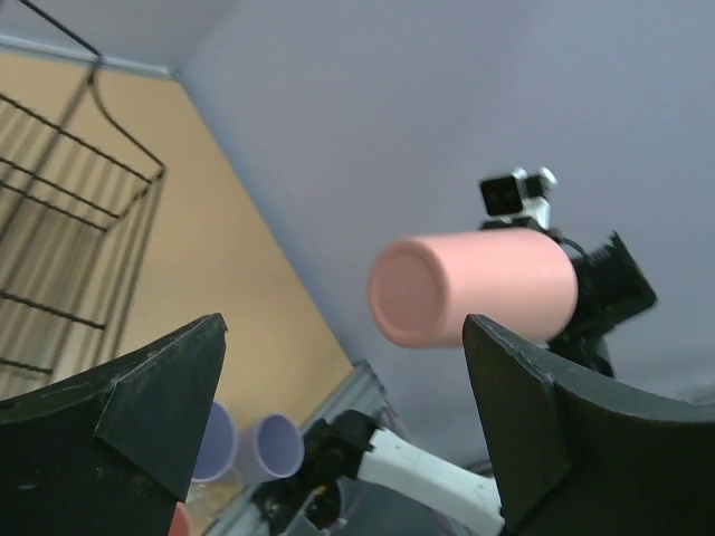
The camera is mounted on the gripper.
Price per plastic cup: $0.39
checking depth order, the spot at <207, 147> or the spot at <628, 443> nearer the camera?
Answer: The spot at <628, 443>.
Q: distance between the cup at <469, 286> and the spot at <349, 357>?
Answer: 29 in.
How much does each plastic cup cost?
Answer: $0.39
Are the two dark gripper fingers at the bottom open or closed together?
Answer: Open, with a gap between
Compute the depth of the spot at <446, 53> in camera coordinates.
Answer: 28 in.
Distance from camera: which is greater, the cup at <469, 286> or the spot at <172, 352>?
Answer: The cup at <469, 286>.
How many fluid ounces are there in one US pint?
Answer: 16 fluid ounces
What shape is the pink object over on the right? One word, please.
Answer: Cylindrical
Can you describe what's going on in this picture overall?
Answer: A tilted view looks out between two dark gripper fingers at a tan tabletop with a black wire rack and some purple cups on it. Beyond the table is a plain pale grey-blue backdrop. Parts of other robotic equipment are visible on the right, next to a smooth pink object.
